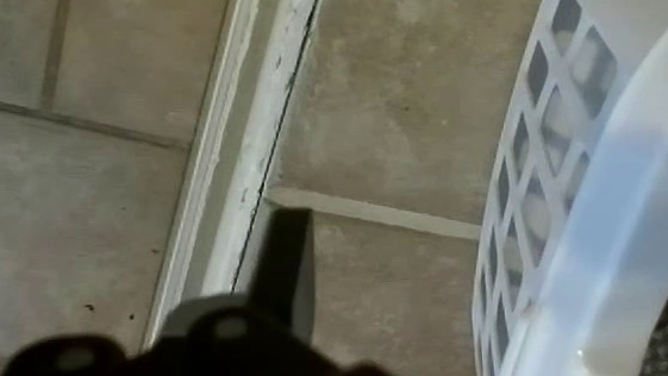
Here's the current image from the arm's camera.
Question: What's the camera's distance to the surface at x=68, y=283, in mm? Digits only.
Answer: 952

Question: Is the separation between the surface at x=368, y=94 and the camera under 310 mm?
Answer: nope

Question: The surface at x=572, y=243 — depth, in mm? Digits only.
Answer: 228

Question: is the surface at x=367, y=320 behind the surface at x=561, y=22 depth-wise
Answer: yep

